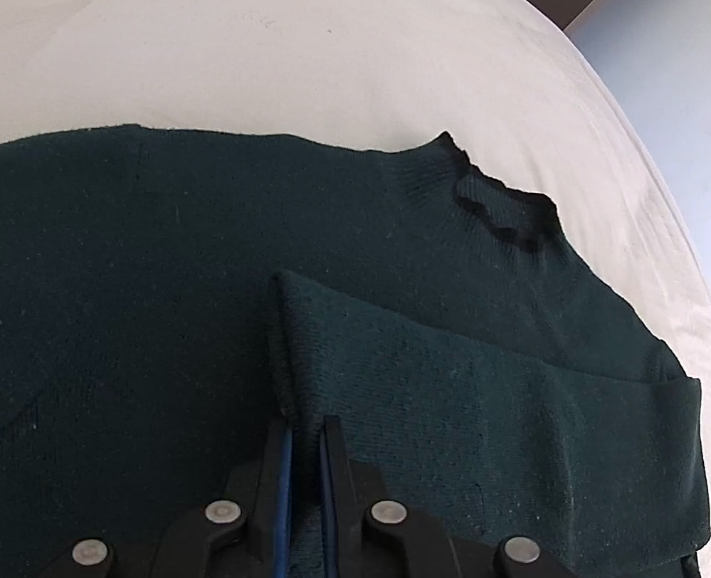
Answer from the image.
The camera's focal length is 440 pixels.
1. At what distance from the camera does the spot at pixel (244,211) appear? Round it. Tell me briefly.
Around 16 centimetres.
2. I'm trying to tell which is farther from the camera, the spot at pixel (58,27) or the spot at pixel (540,212). Tell me briefly.
The more distant is the spot at pixel (540,212).
3. Along the viewing direction, how far away is the spot at pixel (530,337)? Round it. Tell me briefly.
It's 22 centimetres away.
